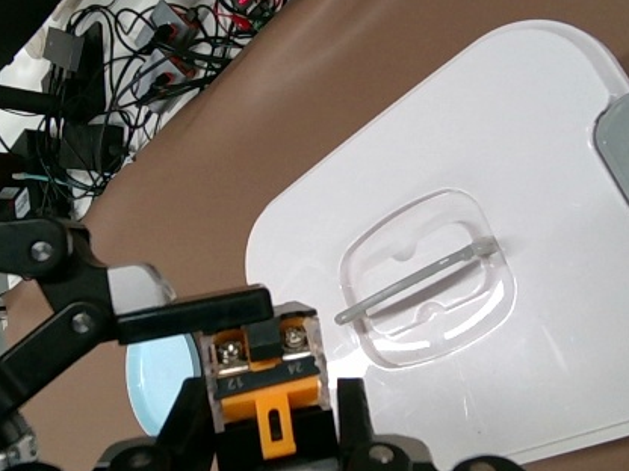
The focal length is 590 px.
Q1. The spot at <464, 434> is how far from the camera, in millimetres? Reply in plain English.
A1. The spot at <464, 434> sits 358 mm from the camera.

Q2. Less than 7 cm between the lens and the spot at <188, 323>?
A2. No.

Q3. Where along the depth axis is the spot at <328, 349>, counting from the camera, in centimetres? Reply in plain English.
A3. The spot at <328, 349> has a depth from the camera of 43.0 cm.

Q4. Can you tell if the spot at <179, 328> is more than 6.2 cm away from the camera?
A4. Yes.

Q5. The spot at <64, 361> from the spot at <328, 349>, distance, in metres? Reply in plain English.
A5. Measured point to point, the spot at <64, 361> and the spot at <328, 349> are 0.308 m apart.

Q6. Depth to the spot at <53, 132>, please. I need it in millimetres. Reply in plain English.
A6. The z-distance from the camera to the spot at <53, 132> is 1093 mm.

